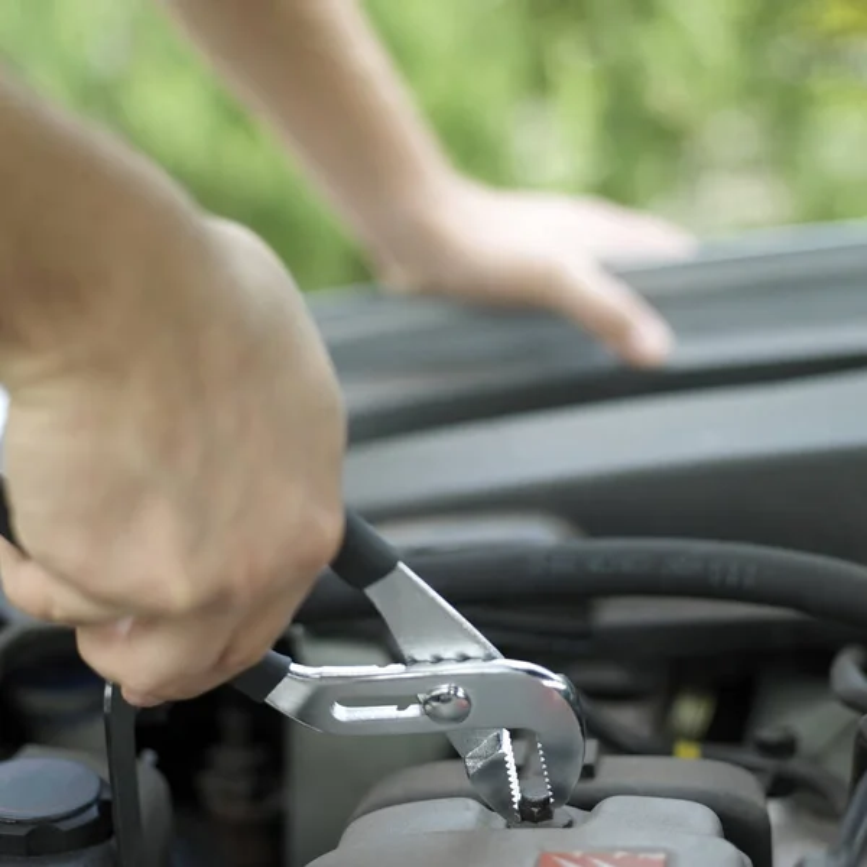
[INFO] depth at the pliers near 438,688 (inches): 23.6
